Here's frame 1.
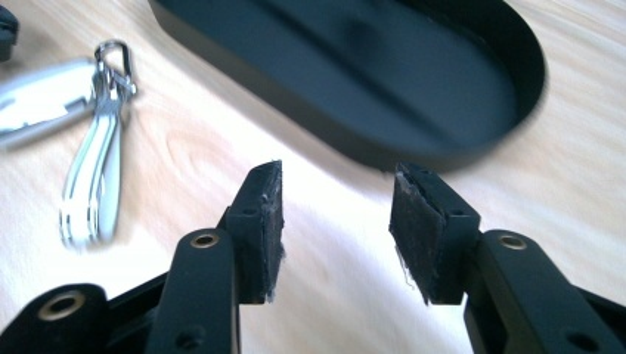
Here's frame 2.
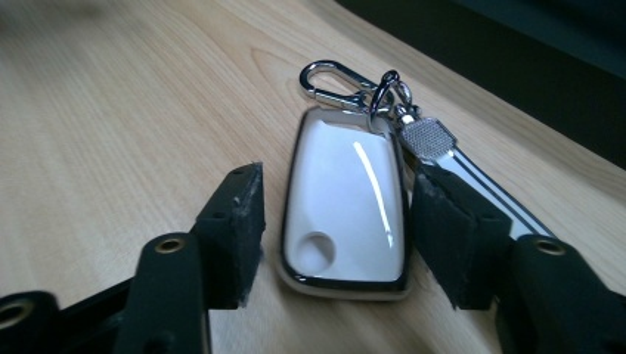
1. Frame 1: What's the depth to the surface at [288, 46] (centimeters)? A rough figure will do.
23 cm.
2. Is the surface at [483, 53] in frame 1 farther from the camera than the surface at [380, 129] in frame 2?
Yes.
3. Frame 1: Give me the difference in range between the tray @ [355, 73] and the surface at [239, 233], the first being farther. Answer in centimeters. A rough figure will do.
14 cm.
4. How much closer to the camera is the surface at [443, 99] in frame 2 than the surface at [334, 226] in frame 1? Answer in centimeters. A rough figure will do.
4 cm.
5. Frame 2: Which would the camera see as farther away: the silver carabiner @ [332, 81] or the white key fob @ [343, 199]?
The silver carabiner.
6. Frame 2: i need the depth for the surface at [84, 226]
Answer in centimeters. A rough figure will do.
12 cm.
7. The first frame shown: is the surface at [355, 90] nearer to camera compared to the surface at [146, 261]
No.
